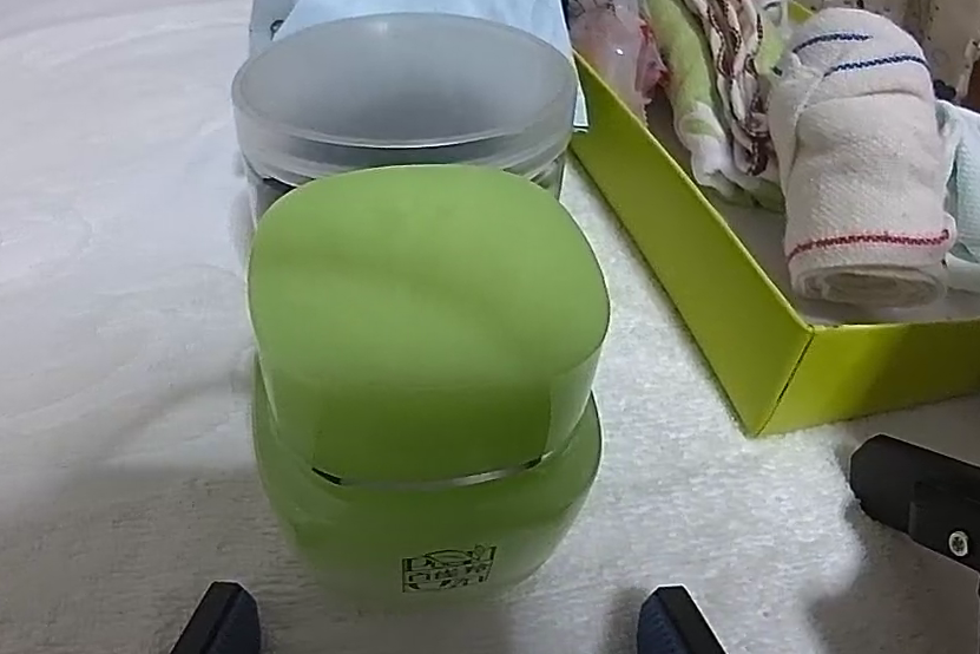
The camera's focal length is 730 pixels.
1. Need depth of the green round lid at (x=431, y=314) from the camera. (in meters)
The camera is 0.088 meters from the green round lid at (x=431, y=314).
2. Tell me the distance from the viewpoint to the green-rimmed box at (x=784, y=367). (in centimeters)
Around 13.5 centimeters.
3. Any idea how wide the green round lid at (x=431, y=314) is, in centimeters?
Around 4.4 centimeters across.
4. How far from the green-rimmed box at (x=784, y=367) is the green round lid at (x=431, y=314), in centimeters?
That's roughly 8.5 centimeters.
